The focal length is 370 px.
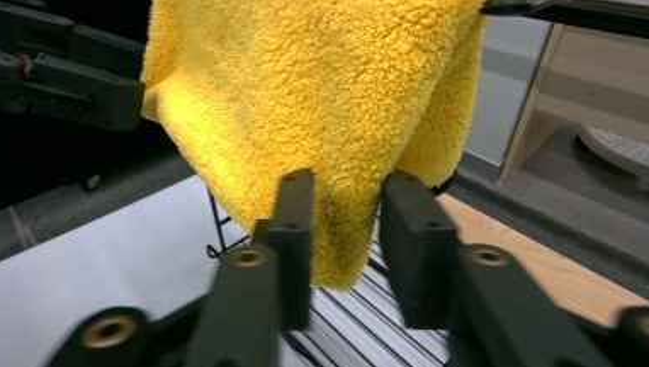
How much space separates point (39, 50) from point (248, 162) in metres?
0.140

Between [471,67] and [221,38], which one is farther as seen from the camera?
[221,38]

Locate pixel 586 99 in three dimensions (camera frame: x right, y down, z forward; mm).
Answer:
(784, -252, 1110)

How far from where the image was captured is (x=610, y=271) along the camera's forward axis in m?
1.099

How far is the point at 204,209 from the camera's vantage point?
42.2cm

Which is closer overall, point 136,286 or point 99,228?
point 136,286

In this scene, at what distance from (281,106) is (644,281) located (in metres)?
1.367

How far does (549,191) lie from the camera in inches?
54.03

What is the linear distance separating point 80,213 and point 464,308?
5.151ft

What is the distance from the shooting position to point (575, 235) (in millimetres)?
1201

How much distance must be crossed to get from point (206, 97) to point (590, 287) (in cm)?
39.5

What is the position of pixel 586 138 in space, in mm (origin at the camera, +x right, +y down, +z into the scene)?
(1038, -179, 1474)

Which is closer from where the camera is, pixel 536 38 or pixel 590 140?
pixel 536 38

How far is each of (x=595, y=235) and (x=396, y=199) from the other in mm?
1413

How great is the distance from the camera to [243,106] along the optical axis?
0.130m

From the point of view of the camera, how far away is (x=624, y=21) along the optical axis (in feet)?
2.363

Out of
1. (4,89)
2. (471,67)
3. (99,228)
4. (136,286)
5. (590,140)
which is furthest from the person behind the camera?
(590,140)

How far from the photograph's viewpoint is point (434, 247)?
2.87 inches

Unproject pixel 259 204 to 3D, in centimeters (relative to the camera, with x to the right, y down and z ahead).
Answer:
(-2.1, 0.7, 11.9)

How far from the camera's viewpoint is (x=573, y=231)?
1213mm

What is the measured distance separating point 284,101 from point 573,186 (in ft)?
5.241

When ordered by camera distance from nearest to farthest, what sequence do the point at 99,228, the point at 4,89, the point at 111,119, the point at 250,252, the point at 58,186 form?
1. the point at 250,252
2. the point at 4,89
3. the point at 111,119
4. the point at 99,228
5. the point at 58,186

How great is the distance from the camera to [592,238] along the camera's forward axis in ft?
3.914
